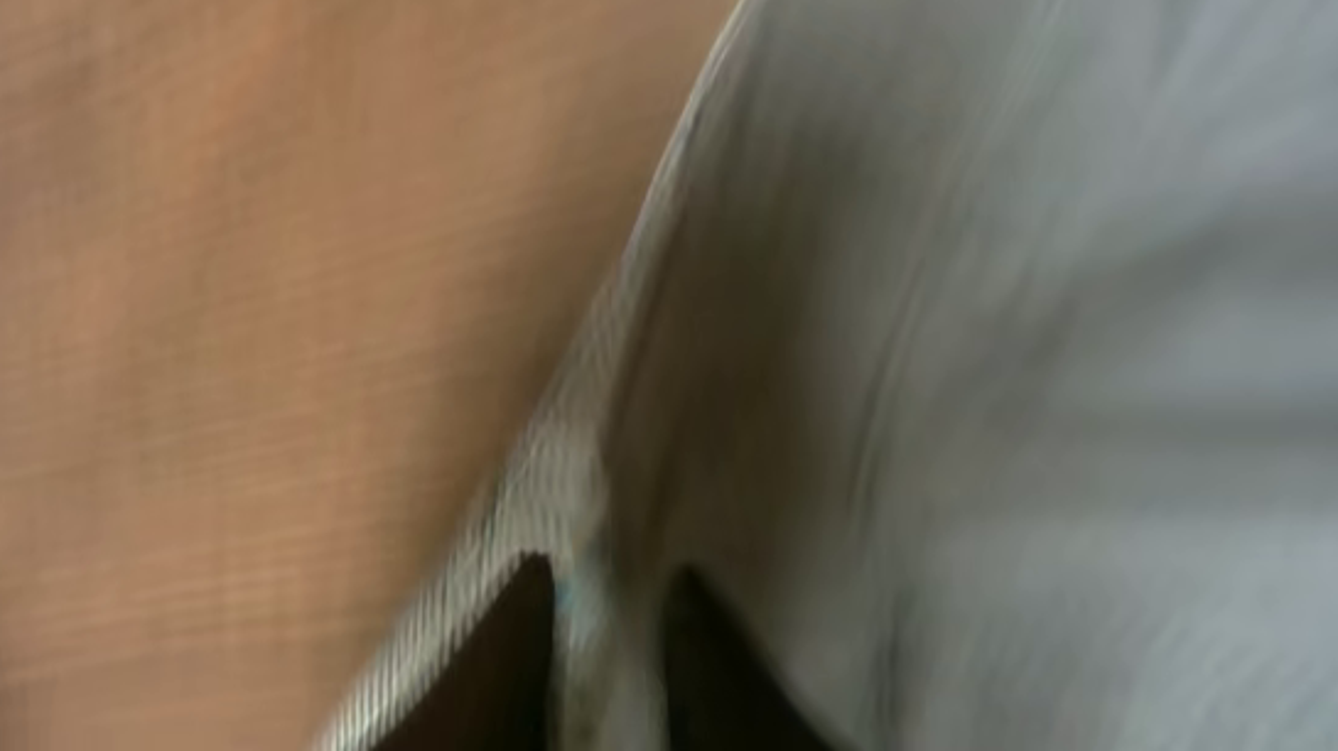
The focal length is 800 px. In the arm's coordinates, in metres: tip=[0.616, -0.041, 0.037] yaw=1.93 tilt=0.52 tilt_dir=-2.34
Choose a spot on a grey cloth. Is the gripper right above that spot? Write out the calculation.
Grey cloth: at (973, 393)
Spot straight below the gripper: (659, 524)
Error right in the image ~ 0.047 m
Error up in the image ~ 0.023 m
Image right, in the arm's axes = (cos(yaw), sin(yaw)) = (cos(1.93), sin(1.93)) = (-0.352, 0.936)
Image up, in the arm's axes = (-sin(yaw), cos(yaw)) = (-0.936, -0.352)
Move = error right * image right + error up * image up = 0.047 * (-0.352, 0.936) + 0.023 * (-0.936, -0.352) = (-0.038, 0.036) m
New position = tip + move = (0.616, -0.041) + (-0.038, 0.036) = (0.578, -0.005) m
Length of the move = sqrt((-0.038)**2 + 0.036**2) = 0.052 m
Lined up (within 0.02 m)? 0.052 >= 0.02, so no
